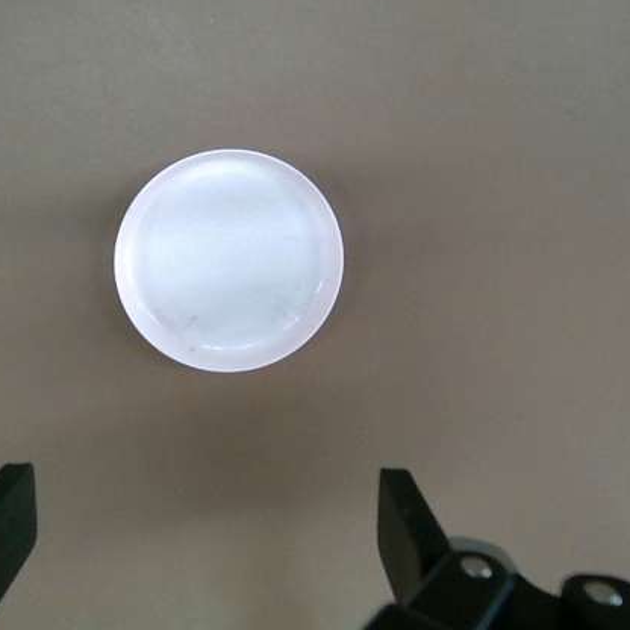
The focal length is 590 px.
Input: Give your best guess for how wide the plate is.
[A] 0.186 m [B] 0.361 m
Output: [A] 0.186 m
Input: Camera-to-plate range?
[A] 0.898 m [B] 0.485 m [C] 0.262 m
Output: [B] 0.485 m
